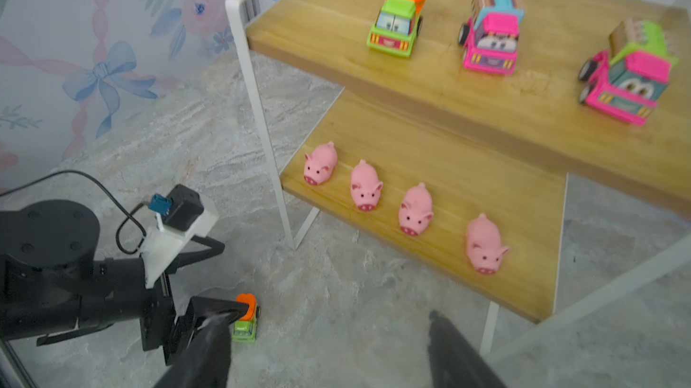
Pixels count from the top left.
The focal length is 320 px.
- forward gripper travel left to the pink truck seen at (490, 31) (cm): 13.3
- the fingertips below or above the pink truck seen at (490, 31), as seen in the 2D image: below
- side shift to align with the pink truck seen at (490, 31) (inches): right: 3.8
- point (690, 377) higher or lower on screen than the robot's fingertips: lower
